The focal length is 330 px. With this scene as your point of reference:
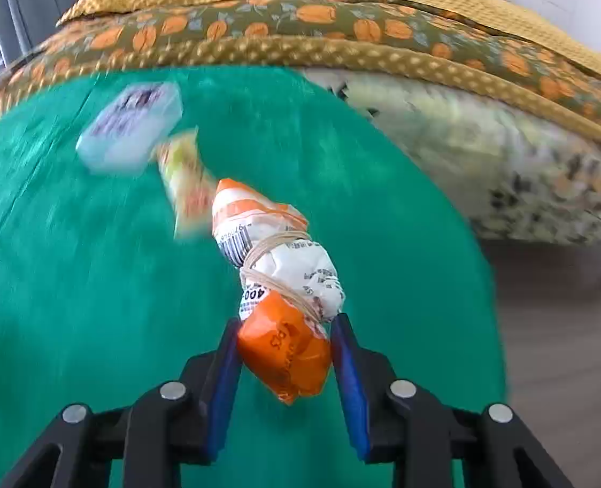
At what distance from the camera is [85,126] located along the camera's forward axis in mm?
270

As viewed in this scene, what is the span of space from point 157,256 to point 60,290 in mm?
71

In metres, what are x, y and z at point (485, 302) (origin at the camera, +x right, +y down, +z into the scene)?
(0.117, 0.036, 0.182)

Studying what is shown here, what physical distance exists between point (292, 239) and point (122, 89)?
32.1 cm

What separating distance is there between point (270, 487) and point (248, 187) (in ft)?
0.456

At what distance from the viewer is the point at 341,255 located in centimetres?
19.3

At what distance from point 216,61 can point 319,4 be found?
0.161m

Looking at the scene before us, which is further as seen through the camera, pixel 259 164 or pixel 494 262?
pixel 494 262

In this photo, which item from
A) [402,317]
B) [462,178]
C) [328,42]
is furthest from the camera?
[462,178]

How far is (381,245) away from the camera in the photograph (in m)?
0.200

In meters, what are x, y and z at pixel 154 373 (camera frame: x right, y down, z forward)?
(-0.073, 0.065, 0.144)

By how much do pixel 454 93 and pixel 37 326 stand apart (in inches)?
20.40

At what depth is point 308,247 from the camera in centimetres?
13.2

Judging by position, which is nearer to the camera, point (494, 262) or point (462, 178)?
point (462, 178)

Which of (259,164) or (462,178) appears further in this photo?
(462,178)

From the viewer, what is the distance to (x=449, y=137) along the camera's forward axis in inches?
15.99

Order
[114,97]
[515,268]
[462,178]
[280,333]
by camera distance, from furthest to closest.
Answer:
1. [515,268]
2. [462,178]
3. [114,97]
4. [280,333]

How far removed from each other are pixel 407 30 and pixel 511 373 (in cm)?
70.4

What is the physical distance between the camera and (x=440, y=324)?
170mm

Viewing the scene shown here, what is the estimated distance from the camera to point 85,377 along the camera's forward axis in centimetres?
13.7

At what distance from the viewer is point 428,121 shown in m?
0.399

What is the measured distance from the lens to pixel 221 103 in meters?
0.288

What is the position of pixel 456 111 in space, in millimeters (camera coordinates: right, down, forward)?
(217, -183, 394)
